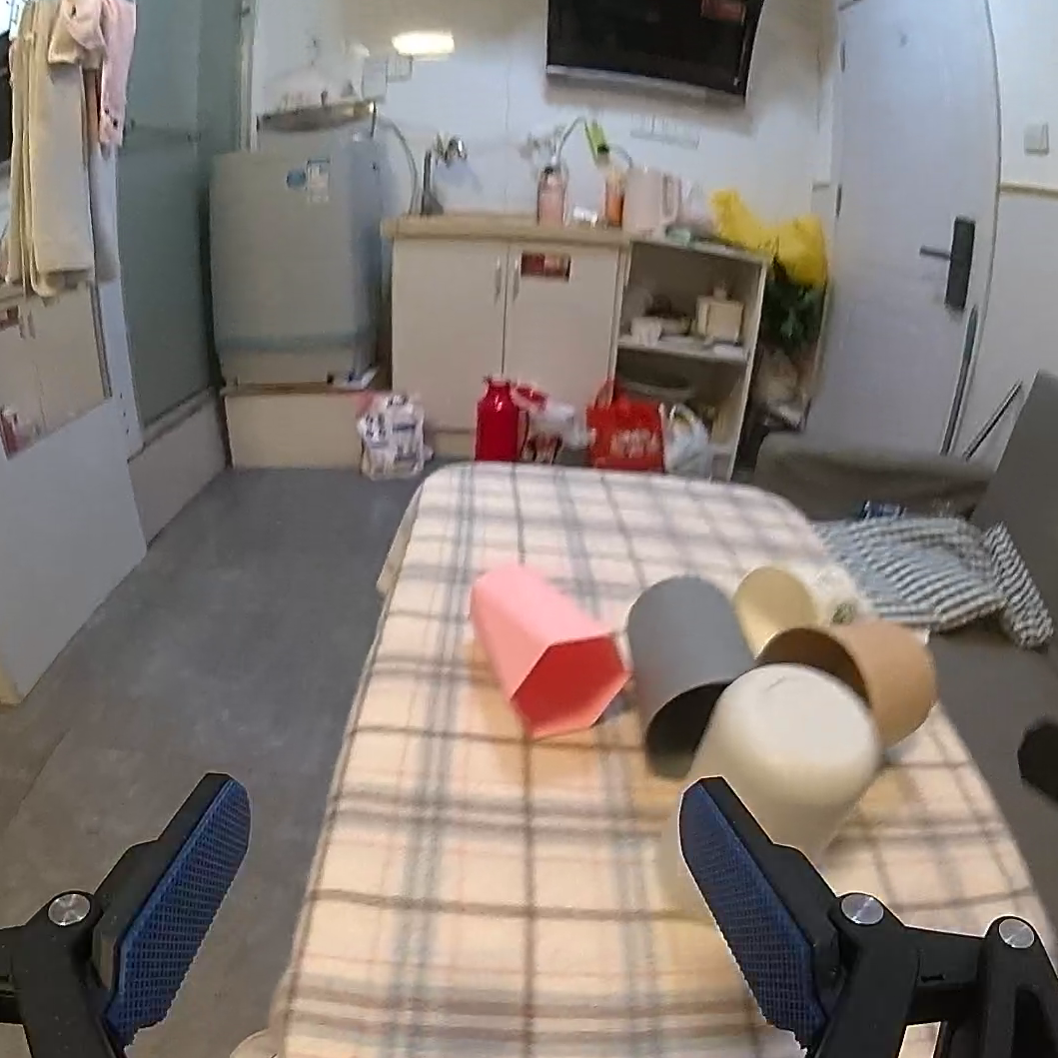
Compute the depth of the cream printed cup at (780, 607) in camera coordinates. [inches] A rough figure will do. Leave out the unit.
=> 14
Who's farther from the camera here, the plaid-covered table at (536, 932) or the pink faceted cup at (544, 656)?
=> pink faceted cup
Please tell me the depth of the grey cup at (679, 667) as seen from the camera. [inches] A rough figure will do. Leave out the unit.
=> 11
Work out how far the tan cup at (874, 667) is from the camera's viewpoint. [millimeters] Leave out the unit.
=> 249
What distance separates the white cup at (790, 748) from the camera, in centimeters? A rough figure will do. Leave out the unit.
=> 18
